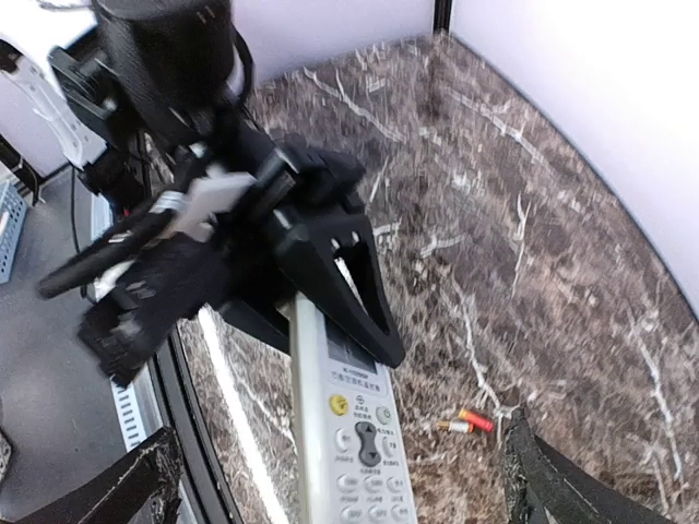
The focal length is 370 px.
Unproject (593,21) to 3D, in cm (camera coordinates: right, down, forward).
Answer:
(39.7, -37.7, 40.5)

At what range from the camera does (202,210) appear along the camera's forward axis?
131 millimetres

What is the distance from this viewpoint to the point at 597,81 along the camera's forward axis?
18.18 inches

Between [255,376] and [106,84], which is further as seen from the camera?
[255,376]

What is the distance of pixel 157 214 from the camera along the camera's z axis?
112 mm

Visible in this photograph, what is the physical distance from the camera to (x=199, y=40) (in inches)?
4.92

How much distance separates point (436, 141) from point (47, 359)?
72.9cm

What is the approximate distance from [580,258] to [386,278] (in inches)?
11.46

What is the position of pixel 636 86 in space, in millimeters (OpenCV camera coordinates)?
(446, -265, 395)

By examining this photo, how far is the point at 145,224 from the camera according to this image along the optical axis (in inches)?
4.24

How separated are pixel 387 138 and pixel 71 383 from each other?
63.2 cm

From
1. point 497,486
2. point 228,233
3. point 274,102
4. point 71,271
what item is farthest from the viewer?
point 274,102

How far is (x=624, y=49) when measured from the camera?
382mm

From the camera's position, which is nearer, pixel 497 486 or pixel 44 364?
pixel 497 486

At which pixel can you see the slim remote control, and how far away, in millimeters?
[352, 438], 122 millimeters

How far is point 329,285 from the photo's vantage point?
15.2cm

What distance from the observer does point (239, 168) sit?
0.556 feet

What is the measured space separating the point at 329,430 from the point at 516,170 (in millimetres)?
547
